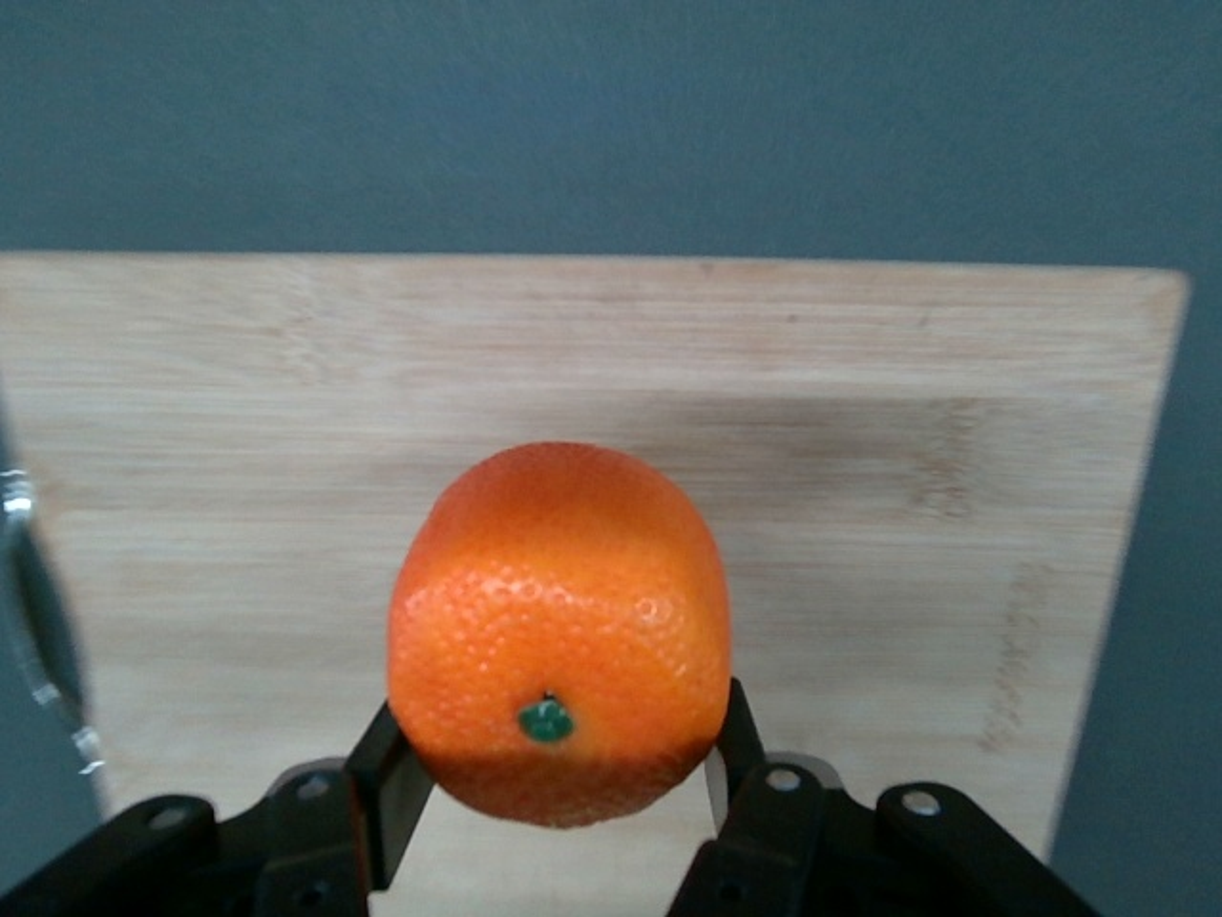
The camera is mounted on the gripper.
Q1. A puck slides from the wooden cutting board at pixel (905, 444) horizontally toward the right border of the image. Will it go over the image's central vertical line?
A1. no

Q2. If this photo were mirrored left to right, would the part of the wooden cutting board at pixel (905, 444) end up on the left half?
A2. yes

